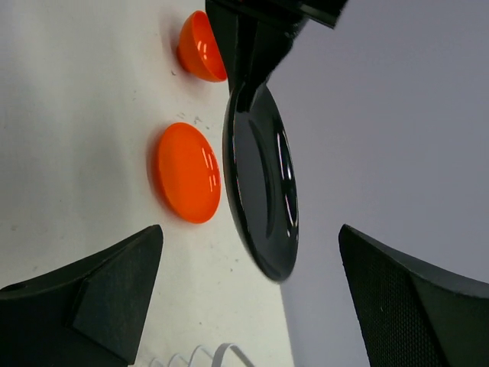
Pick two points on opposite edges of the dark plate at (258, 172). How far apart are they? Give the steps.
Physical span ≈ 12.5 cm
Opposite edges: (247, 112), (277, 280)
Span in the image = √((277 − 247)² + (280 − 112)²) = 171 px
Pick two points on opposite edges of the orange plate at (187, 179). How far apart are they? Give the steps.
Physical span ≈ 14.7 cm
Opposite edges: (187, 124), (187, 220)
Span in the image = 220 − 124 = 96 px
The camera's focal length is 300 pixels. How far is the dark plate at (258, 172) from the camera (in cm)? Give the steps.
Distance from the camera = focal length × physical span ÷ span in the image = 300 × 12.5 ÷ 171 = 21.9 cm
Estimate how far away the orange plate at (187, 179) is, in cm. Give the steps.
Distance from the camera = focal length × physical span ÷ span in the image = 300 × 14.7 ÷ 96 = 45.9 cm
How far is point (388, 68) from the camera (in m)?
0.629
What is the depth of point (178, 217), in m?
0.423
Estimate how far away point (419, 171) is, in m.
0.608
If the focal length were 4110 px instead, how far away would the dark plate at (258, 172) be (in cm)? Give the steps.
Distance from the camera = focal length × physical span ÷ span in the image = 4110 × 12.5 ÷ 171 = 300.4 cm
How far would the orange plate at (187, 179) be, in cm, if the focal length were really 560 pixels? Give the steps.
Distance from the camera = focal length × physical span ÷ span in the image = 560 × 14.7 ÷ 96 = 85.8 cm
